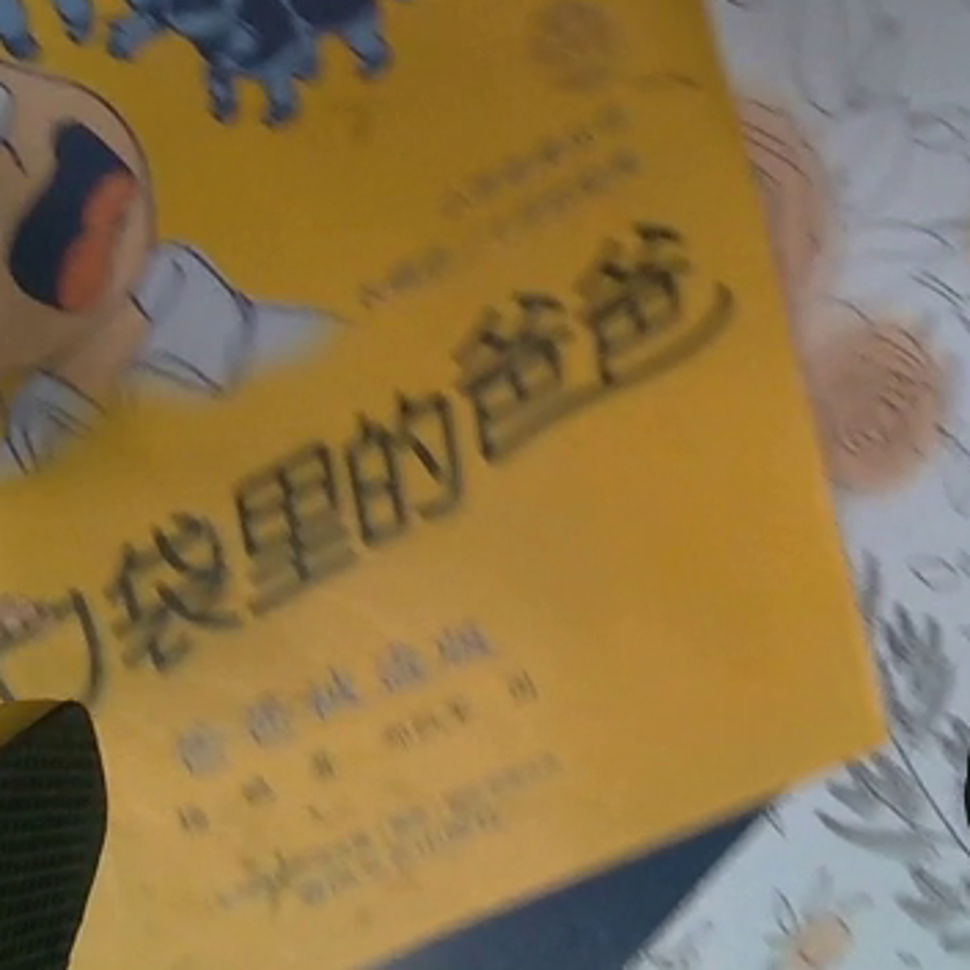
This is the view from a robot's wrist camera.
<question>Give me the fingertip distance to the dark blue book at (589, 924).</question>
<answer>I estimate 87 millimetres.</answer>
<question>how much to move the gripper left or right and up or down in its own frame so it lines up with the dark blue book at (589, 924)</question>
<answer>It's 9 millimetres to the right and 78 millimetres down in the gripper's frame.</answer>
